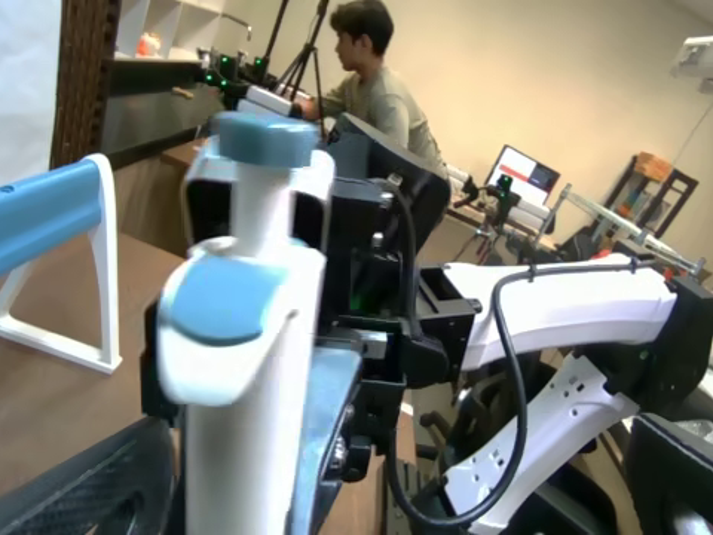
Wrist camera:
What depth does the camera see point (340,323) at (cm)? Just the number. 20.9
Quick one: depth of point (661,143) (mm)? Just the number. 2941
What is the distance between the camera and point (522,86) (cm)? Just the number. 294.2
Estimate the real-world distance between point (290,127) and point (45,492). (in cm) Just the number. 6.8
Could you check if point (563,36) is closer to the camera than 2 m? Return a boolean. False
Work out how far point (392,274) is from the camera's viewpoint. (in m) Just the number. 0.249
